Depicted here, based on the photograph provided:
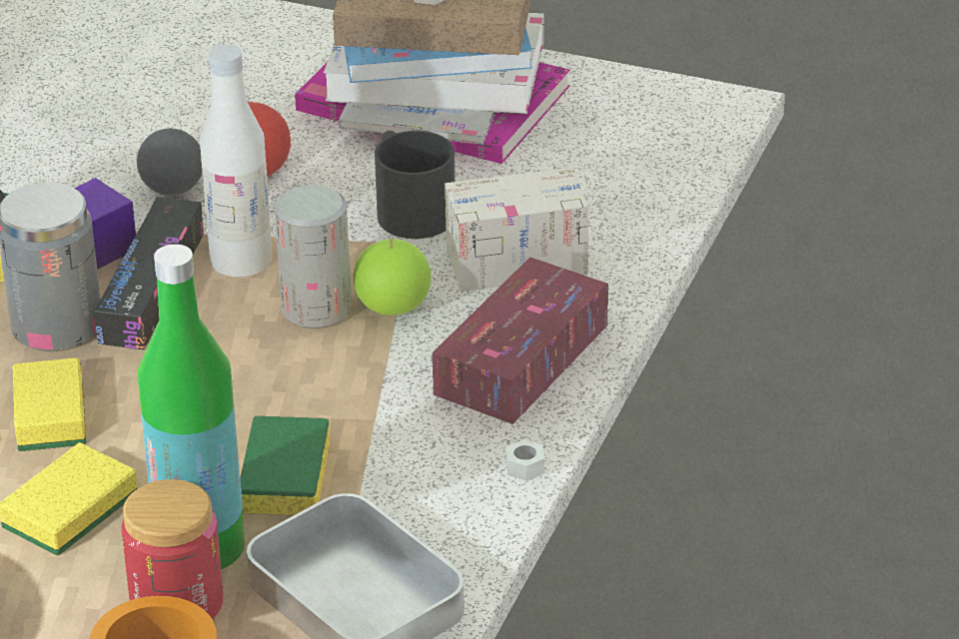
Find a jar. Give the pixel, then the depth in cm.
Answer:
(173,544), 240.1 cm

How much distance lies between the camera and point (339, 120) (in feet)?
9.93

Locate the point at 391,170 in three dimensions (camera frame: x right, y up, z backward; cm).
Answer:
(-8.4, 14.3, -287.1)

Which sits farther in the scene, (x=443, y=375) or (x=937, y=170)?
(x=937, y=170)

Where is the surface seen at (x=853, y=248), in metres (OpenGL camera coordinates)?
(0.525, 0.100, -4.219)

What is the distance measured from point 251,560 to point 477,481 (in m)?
0.23

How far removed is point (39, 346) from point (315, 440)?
1.020 feet

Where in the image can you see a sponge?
(68,498)

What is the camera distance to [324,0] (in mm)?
4792

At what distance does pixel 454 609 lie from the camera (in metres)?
2.45

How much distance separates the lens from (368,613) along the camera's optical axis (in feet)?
8.11

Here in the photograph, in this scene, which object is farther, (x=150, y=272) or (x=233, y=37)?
(x=233, y=37)

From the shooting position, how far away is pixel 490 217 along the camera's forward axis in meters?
2.80

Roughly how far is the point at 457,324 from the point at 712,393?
1209mm

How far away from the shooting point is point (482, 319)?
271.8 centimetres

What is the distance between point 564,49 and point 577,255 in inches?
73.05

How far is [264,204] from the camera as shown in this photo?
111.54 inches

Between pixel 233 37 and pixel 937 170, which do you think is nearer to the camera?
pixel 233 37

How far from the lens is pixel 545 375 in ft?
8.87
